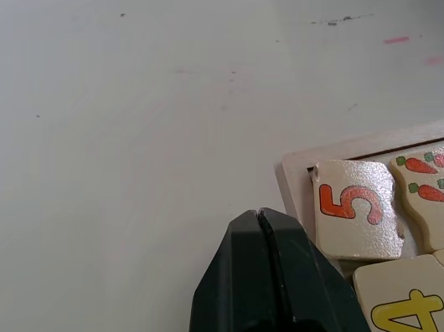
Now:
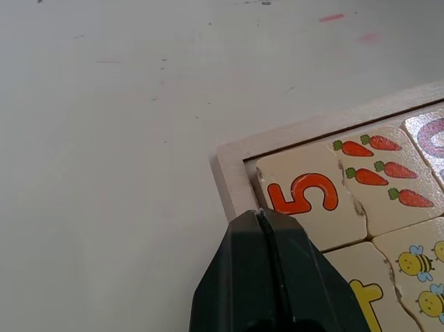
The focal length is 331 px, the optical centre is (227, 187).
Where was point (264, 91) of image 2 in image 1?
[328, 106]
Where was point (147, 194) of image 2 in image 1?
[215, 193]
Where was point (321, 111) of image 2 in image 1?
[384, 128]
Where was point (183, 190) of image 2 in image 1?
[249, 192]
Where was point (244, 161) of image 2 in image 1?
[308, 170]
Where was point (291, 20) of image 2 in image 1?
[356, 41]
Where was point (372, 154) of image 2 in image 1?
[435, 171]
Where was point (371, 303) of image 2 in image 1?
[431, 313]
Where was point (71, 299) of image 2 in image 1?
[143, 282]
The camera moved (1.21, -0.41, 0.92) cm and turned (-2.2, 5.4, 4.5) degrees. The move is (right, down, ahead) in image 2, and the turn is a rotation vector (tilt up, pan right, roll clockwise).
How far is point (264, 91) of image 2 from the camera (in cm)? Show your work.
Same point in image 1: (328, 106)
Lens distortion: small
Without the rotation = (328, 106) rotated by (2.2, -5.4, -4.5) degrees = (289, 88)
Parallax in x = 289 − 264 = 25 px
Pixels from centre = 289 − 227 = 62 px
Depth = (focal length × move right − pixels from centre × move ahead) ÷ parallax = (331 × 1.21 − 62 × 0.92) ÷ 25 = (400.51 − 57.04) ÷ 25 = 343.47 ÷ 25 = 13.7 cm
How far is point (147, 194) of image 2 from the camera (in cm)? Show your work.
Same point in image 1: (215, 193)
Lens distortion: small
Without the rotation = (215, 193) rotated by (2.2, -5.4, -4.5) degrees = (184, 182)
Parallax in x = 184 − 147 = 37 px
Pixels from centre = 184 − 227 = -43 px
Depth = (focal length × move right − pixels from centre × move ahead) ÷ parallax = (331 × 1.21 − (-43) × 0.92) ÷ 37 = (400.51 − (-39.56)) ÷ 37 = 440.07 ÷ 37 = 11.9 cm
